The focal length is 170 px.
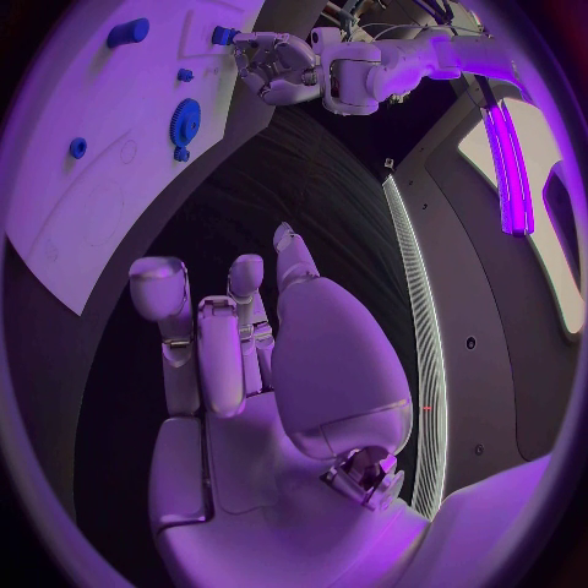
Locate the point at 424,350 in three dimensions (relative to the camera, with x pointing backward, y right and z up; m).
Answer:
(-1.056, 1.110, -0.380)

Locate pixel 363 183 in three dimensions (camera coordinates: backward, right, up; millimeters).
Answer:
(-1830, 954, 1142)

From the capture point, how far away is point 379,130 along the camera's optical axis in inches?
78.61

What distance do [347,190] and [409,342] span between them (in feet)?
4.177

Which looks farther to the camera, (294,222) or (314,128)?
(314,128)

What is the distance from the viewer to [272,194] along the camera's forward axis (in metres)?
0.928

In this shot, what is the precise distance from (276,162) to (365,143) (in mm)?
2190

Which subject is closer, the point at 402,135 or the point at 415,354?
the point at 415,354

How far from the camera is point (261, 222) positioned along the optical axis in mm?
815

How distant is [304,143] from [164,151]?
5.506 ft

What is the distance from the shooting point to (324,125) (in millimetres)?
2067

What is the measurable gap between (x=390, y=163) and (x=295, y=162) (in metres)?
2.320

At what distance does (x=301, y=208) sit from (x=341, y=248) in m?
0.335

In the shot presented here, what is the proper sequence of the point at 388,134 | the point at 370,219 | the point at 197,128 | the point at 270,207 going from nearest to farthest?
the point at 197,128, the point at 270,207, the point at 370,219, the point at 388,134

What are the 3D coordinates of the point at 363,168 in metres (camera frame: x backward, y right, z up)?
(-2.151, 1.155, 1.567)

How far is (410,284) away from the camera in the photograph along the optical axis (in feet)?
4.632

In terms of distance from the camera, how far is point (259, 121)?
18.46 inches

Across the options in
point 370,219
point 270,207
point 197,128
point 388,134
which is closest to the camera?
point 197,128

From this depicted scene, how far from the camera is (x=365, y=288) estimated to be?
1.058 meters

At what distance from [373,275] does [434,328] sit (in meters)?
0.694

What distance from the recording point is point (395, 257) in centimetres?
150.8

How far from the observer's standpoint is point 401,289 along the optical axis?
4.401 feet

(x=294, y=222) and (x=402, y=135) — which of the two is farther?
(x=402, y=135)
